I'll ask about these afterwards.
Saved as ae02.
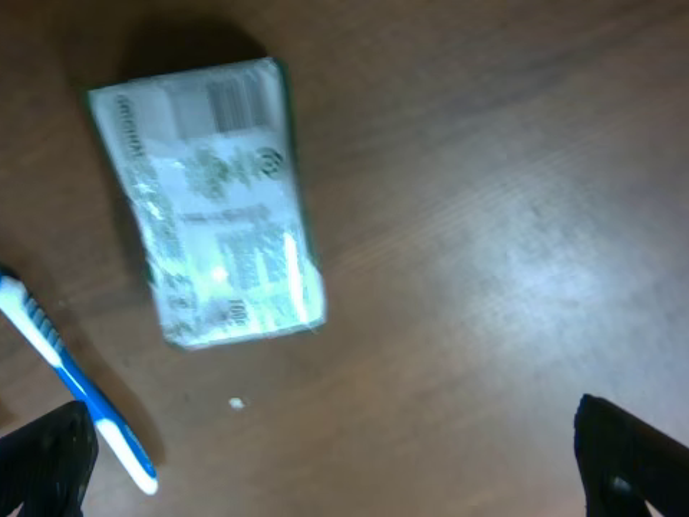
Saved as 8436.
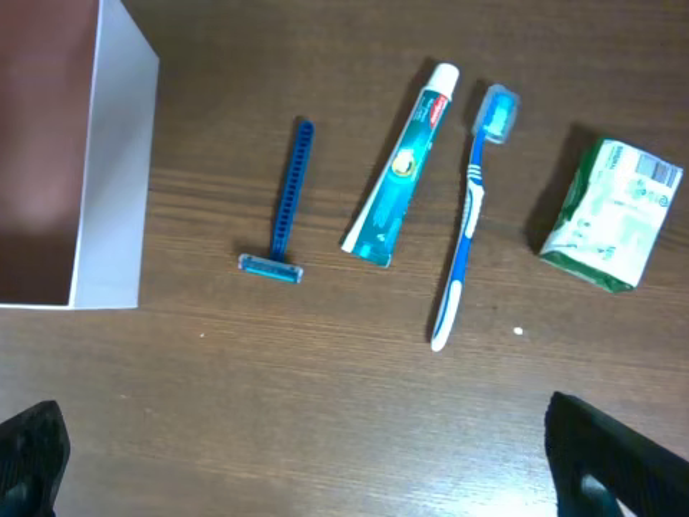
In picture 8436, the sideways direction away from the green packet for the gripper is left.
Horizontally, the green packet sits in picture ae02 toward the left.
